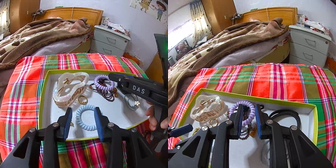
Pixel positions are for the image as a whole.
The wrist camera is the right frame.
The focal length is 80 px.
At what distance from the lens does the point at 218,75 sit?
0.843 ft

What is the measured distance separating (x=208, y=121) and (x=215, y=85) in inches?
4.69

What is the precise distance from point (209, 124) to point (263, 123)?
0.448 ft

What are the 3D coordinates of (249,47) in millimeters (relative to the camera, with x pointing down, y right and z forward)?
(-231, -14, 463)

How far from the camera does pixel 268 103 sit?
140 millimetres

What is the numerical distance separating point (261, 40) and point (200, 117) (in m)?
0.52

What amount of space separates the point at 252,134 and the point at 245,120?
31 mm

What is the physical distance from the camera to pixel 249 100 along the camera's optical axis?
5.99 inches

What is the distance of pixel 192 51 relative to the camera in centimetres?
101.8

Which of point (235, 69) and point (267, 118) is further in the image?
point (235, 69)

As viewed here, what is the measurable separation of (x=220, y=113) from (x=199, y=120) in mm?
55

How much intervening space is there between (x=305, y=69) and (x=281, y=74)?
89 mm

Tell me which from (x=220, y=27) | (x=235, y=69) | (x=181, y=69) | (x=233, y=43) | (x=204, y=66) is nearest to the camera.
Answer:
(x=235, y=69)

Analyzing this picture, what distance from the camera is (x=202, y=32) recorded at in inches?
65.02

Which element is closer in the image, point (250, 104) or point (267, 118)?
point (267, 118)

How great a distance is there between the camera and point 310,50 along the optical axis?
1.672 feet

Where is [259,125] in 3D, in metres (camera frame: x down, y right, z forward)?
(0.043, 0.008, 0.073)

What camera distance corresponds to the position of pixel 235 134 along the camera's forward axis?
6.2cm

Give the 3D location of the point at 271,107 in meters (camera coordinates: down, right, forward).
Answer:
(0.044, 0.036, 0.143)

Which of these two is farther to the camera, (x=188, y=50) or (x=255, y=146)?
(x=188, y=50)

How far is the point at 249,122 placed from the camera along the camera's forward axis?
0.401ft

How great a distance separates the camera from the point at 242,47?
0.45 metres

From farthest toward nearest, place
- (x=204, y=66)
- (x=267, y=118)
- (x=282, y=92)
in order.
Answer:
(x=204, y=66), (x=282, y=92), (x=267, y=118)
